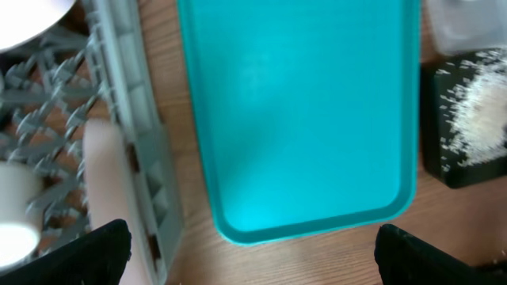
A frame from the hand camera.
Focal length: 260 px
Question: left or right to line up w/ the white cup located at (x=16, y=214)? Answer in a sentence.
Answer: Relative to my fingers, the white cup located at (x=16, y=214) is on my left.

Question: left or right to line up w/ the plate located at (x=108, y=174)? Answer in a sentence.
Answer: Relative to my fingers, the plate located at (x=108, y=174) is on my left.

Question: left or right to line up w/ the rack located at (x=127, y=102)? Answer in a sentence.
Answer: Relative to my fingers, the rack located at (x=127, y=102) is on my left.

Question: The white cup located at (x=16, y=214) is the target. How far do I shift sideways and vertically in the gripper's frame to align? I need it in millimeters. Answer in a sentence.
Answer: To line the gripper up with the white cup located at (x=16, y=214) in its own frame, it should move 220mm to the left and 91mm down.

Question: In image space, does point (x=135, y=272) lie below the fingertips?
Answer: Yes.

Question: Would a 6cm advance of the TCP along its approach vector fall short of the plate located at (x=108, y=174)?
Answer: yes

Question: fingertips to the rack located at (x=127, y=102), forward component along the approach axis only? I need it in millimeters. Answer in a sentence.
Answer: Counting only the direction the gripper points, the rack located at (x=127, y=102) is ahead of the jaw tips by 149mm.

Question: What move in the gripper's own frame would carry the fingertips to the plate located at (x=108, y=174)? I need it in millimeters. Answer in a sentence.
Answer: In the end effector's own frame, reaching the plate located at (x=108, y=174) takes a move of 107mm to the left, 32mm down and 89mm forward.

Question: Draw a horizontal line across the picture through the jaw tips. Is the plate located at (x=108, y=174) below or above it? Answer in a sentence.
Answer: The plate located at (x=108, y=174) appears above the jaw tips in the picture.

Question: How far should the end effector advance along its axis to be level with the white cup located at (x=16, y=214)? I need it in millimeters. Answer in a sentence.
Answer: The along-axis distance from the fingertips to the white cup located at (x=16, y=214) works out to 112mm.

